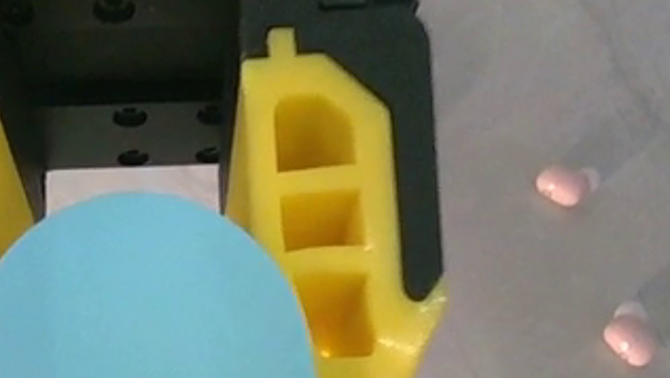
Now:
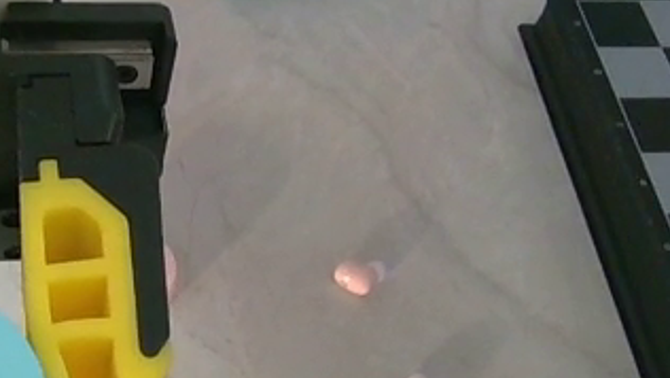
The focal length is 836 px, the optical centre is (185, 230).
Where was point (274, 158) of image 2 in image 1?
[470, 45]
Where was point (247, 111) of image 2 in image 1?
out of view
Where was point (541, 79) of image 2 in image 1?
out of view
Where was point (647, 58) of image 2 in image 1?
out of view
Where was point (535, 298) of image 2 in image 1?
out of view
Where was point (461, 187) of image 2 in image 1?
out of view
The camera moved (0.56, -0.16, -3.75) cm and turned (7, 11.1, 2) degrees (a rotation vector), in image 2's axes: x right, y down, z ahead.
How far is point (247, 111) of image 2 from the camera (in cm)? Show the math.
Match in image 1: out of view, so can't triangulate
Depth ≈ 51.0 cm
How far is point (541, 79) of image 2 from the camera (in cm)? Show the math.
Match in image 1: out of view, so can't triangulate
Depth ≈ 52.8 cm
